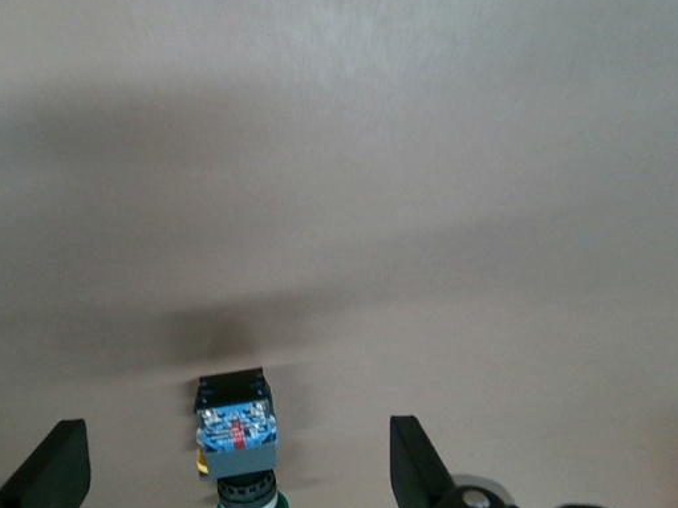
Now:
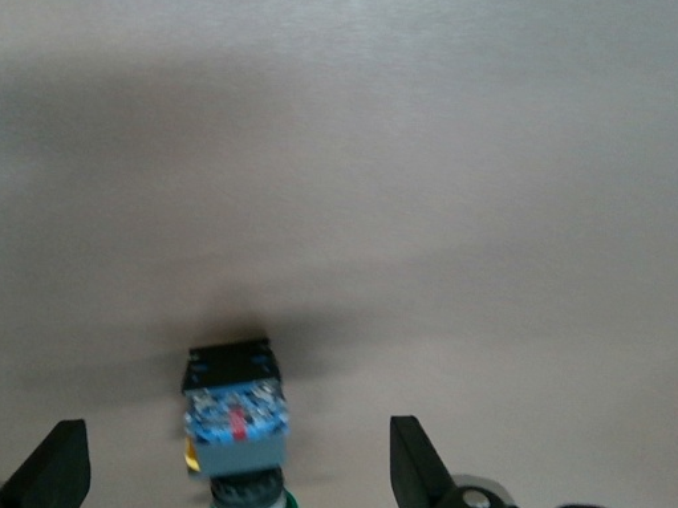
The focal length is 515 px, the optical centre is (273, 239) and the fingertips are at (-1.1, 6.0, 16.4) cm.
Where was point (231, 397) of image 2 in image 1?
[233, 414]
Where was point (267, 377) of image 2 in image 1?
[260, 398]
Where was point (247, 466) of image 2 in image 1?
[246, 469]
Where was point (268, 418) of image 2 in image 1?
[261, 430]
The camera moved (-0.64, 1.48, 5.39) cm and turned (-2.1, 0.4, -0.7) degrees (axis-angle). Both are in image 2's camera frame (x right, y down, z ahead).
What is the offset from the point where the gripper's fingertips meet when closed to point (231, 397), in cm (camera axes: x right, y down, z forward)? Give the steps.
Same point in image 1: (233, 414)
Lens distortion: small
With the camera's turn undone = (233, 414) rotated by (2.1, -0.4, 0.7) degrees = (228, 393)
Parallax in y = 393 − 397 = -4 px, too small to triangulate
Estimated depth ≈ 17.6 cm
Right of the camera = (x − centre x) × depth / focal length = (231 − 273) × 17.6 / 515 = -1.4 cm
Down from the camera = (y − centre y) × depth / focal length = (397 − 239) × 17.6 / 515 = 5.4 cm
Offset = (right, down, depth) − fingertips = (-1.4, 5.4, 17.6) − (-1.1, 6.0, 16.4) = (-0.3, -0.6, 1.2) cm
Between the fingers? maybe
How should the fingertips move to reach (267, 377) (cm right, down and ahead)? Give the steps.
Same point in image 1: (260, 398)
Lens distortion: small, but the shift is too small to rely on once the turn is undone
Estimated depth ≈ 17.9 cm
Right of the camera = (x − centre x) × depth / focal length = (267 − 273) × 17.9 / 515 = -0.2 cm
Down from the camera = (y − centre y) × depth / focal length = (377 − 239) × 17.9 / 515 = 4.8 cm
Offset = (right, down, depth) − fingertips = (-0.2, 4.8, 17.9) − (-1.1, 6.0, 16.4) = (0.9, -1.2, 1.5) cm
Between the fingers? no
